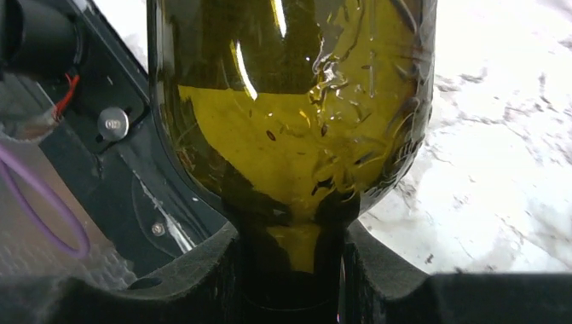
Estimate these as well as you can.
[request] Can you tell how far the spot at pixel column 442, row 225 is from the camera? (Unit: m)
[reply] 0.284
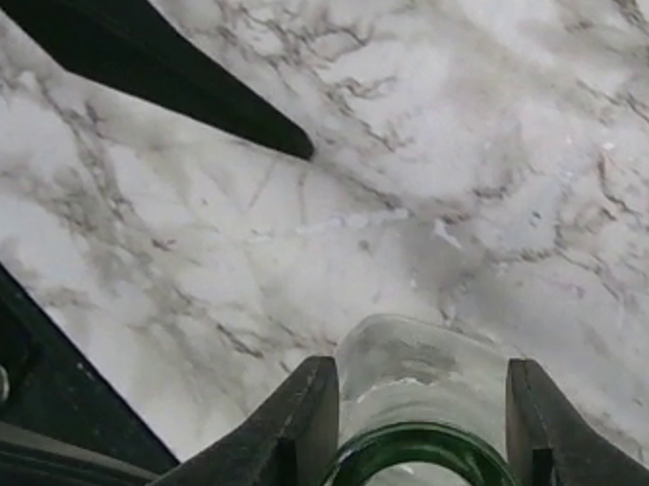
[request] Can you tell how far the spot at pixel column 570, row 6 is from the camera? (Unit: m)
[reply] 0.364
